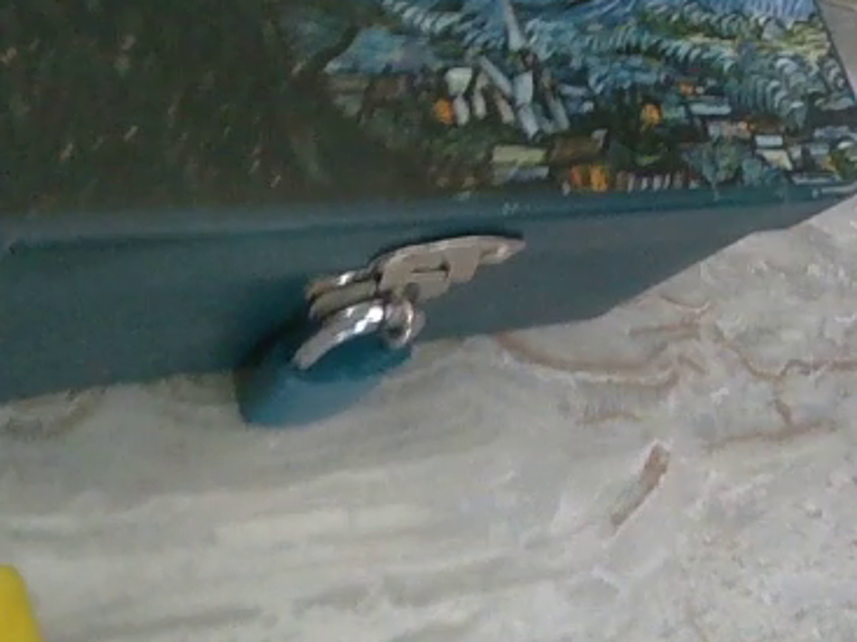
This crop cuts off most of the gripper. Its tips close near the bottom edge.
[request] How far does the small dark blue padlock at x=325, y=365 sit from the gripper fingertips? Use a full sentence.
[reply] The Euclidean distance from the gripper fingertips to the small dark blue padlock at x=325, y=365 is 6.4 centimeters.
